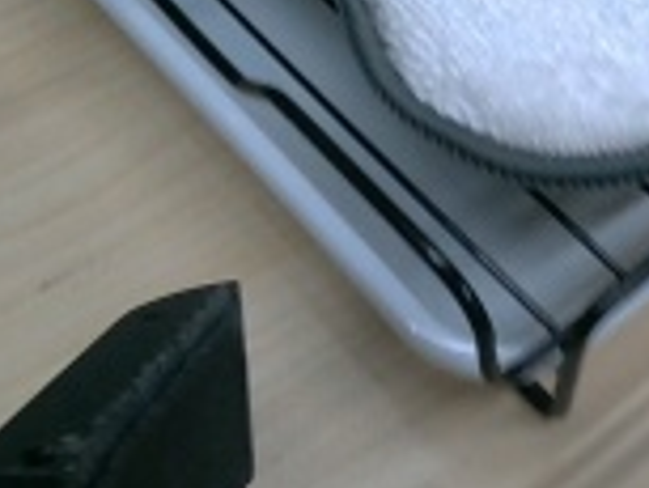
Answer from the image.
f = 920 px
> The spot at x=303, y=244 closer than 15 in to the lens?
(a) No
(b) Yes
(b)
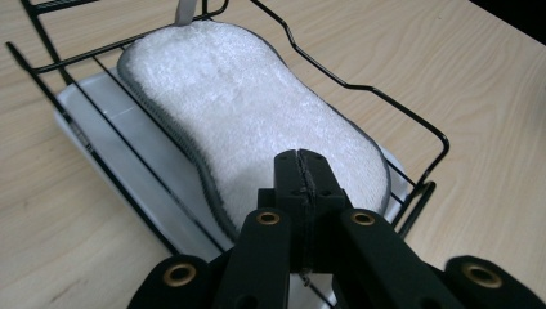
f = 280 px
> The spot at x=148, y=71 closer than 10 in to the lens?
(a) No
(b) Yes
(b)
